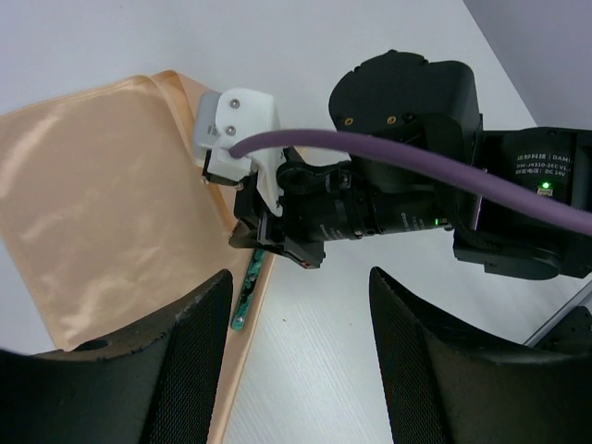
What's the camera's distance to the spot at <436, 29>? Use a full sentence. The range from the camera to the spot at <436, 29> is 23.6 inches.
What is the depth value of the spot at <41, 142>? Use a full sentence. From the lens, the spot at <41, 142> is about 14.5 inches away.
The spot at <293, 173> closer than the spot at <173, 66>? Yes
